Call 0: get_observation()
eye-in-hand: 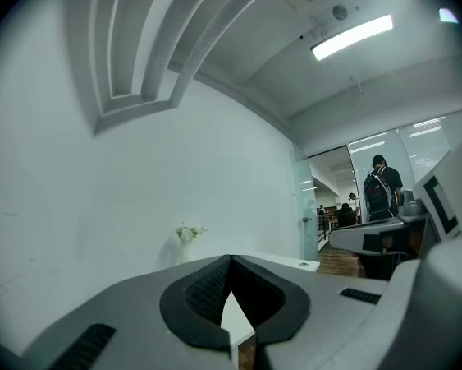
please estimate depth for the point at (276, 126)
2.24 m

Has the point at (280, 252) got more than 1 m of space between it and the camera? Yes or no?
Yes

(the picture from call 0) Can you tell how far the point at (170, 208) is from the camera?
0.75 m

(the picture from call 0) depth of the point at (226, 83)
1.67 m

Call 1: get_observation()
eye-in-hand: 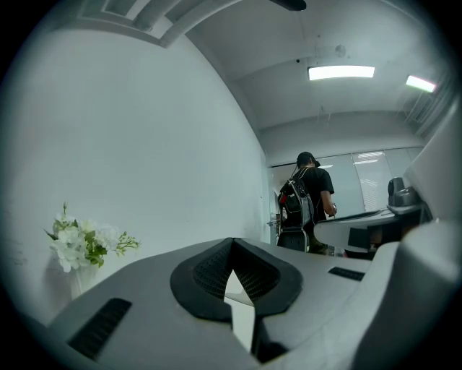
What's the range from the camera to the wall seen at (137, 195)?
0.30 m

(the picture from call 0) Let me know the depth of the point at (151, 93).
0.76 m

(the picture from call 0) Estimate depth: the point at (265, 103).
2.27 m

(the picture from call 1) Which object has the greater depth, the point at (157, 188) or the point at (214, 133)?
The point at (214, 133)

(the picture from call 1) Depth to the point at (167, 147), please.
0.41 m

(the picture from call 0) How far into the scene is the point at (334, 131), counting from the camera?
2.03 m

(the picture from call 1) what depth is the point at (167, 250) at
0.35 m

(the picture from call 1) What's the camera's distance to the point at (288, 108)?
2.04 m

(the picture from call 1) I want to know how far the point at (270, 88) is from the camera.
1.67 m

